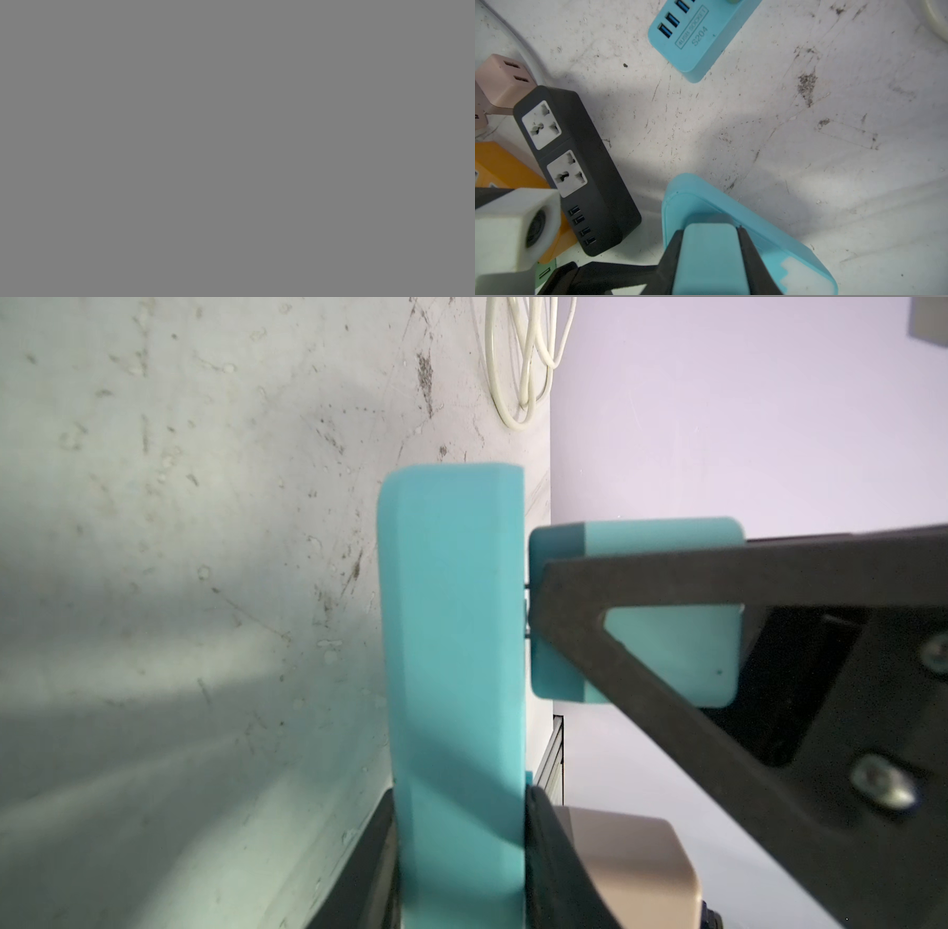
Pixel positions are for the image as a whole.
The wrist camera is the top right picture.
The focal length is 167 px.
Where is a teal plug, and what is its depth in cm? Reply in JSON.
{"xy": [710, 255], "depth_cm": 6.7}
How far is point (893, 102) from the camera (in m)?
0.139
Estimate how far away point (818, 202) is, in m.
0.155
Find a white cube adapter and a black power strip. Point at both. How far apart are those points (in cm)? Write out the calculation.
White cube adapter: at (514, 224), depth ≈ 7.5 cm
Black power strip: at (578, 165), depth ≈ 15.6 cm
Offset in the image plane ≈ 3.7 cm
Depth offset = 15.6 - 7.5 = 8.1 cm
Straight-line distance = √(offset in the image plane² + depth offset²) = √(3.7² + 8.1²) = 8.9 cm
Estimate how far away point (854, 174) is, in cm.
14.9
